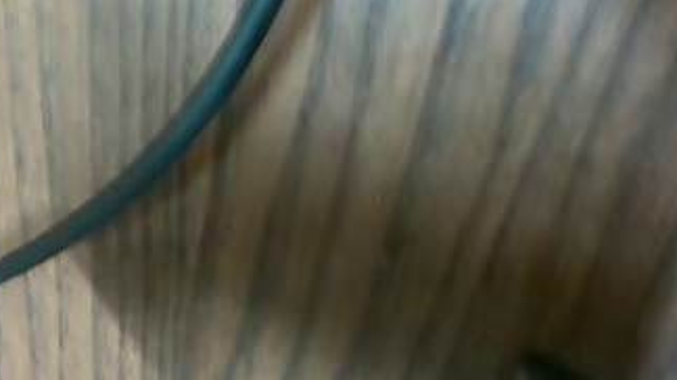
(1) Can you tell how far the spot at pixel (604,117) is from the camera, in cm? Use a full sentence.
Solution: The spot at pixel (604,117) appears at a camera distance of 8.6 centimetres.
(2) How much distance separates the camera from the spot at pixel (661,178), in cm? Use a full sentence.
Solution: The spot at pixel (661,178) sits 8.7 centimetres from the camera.
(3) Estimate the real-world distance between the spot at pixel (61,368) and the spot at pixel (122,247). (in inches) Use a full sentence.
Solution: In the real scene, the spot at pixel (61,368) and the spot at pixel (122,247) are separated by 1.5 inches, point to point.
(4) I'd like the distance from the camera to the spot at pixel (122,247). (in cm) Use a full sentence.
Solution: The spot at pixel (122,247) is at a depth of 11.8 centimetres.
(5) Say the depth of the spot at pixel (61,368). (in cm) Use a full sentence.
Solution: The spot at pixel (61,368) lies at roughly 13.7 centimetres from the camera.
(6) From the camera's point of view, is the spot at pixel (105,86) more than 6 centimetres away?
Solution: Yes
